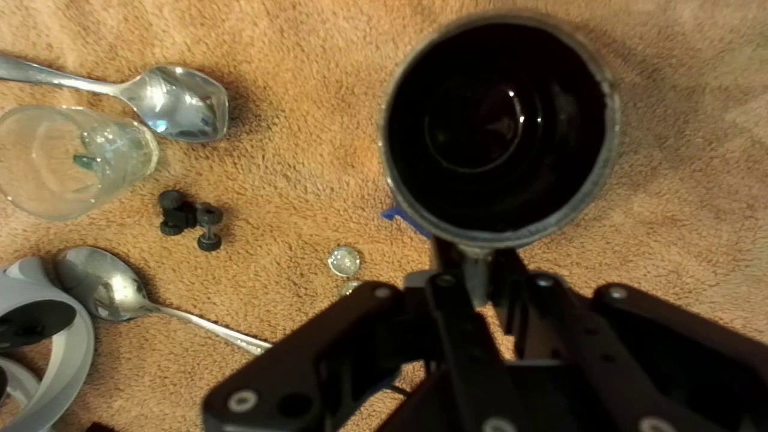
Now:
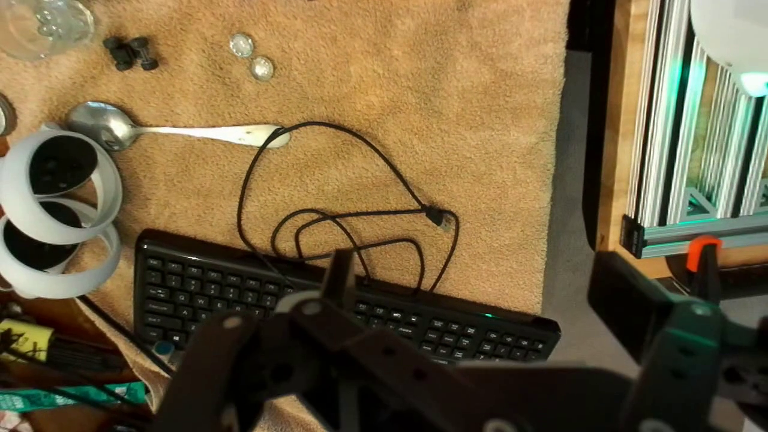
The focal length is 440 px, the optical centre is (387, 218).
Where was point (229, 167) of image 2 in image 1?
hidden
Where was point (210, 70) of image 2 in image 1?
[287, 273]
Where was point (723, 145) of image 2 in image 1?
out of view
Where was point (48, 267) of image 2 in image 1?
out of view
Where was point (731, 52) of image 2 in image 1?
out of view
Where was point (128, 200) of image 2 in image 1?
[89, 381]
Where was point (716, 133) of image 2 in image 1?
out of view
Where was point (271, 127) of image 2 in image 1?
hidden
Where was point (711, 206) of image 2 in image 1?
out of view
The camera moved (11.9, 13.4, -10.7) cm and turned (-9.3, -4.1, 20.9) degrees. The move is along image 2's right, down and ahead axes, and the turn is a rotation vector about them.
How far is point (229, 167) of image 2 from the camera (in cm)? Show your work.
Same point in image 1: hidden, so can't triangulate
Estimated depth ≈ 41.6 cm
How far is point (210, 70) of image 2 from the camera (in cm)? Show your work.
Same point in image 1: (287, 273)
Lens distortion: small
Corrected for the turn = (287, 273) rotated by (9.3, 4.1, -20.9) degrees = (333, 228)
Disparity in y = 228 - 70 = 158 px
Pixels from centre = 228 - 218 = 10 px
Depth = (focal length * move down - pixels from centre * move ahead) / disparity = (440 * 13.4 - 10 * (-10.7)) / 158 = (5896 - (-107)) / 158 = 6003 / 158 = 38.0 cm
